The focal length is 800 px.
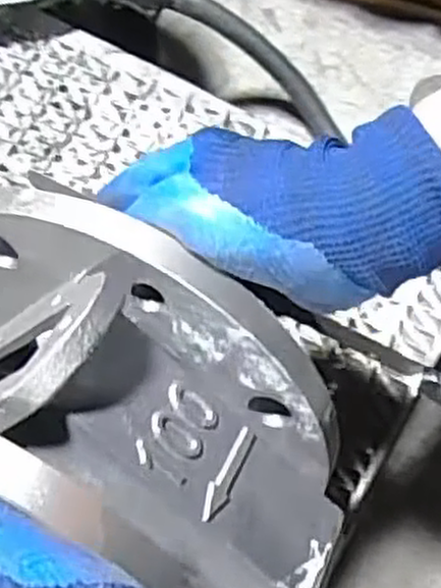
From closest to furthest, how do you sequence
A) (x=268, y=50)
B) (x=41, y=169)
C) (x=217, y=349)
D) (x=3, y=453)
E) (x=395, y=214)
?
(x=3, y=453), (x=395, y=214), (x=217, y=349), (x=41, y=169), (x=268, y=50)

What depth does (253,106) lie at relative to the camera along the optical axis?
802 millimetres

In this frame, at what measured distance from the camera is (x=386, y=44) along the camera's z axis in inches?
32.14

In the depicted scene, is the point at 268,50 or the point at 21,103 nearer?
the point at 21,103

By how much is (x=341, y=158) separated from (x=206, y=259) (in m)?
0.060

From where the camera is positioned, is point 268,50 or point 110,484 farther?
point 268,50

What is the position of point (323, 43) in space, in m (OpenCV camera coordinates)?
(0.104, -0.254, 0.817)

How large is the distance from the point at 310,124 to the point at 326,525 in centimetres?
51.1

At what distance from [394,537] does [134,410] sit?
0.432 metres

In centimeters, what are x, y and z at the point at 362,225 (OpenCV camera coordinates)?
(4.8, -2.3, 27.3)

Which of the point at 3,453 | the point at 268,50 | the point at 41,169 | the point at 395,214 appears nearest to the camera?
the point at 3,453

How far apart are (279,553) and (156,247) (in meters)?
0.120

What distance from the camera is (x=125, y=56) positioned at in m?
0.566

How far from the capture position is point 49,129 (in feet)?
1.835

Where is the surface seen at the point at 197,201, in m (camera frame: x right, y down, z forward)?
(-0.008, -0.033, 0.287)

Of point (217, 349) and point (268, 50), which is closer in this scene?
point (217, 349)

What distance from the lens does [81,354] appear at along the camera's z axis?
0.245 metres

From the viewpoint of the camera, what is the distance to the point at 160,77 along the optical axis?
0.558 m

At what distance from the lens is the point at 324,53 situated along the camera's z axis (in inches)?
32.08

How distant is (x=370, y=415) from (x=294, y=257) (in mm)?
213

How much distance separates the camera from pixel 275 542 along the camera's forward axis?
290mm

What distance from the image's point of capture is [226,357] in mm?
307

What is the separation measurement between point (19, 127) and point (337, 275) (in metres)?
0.347
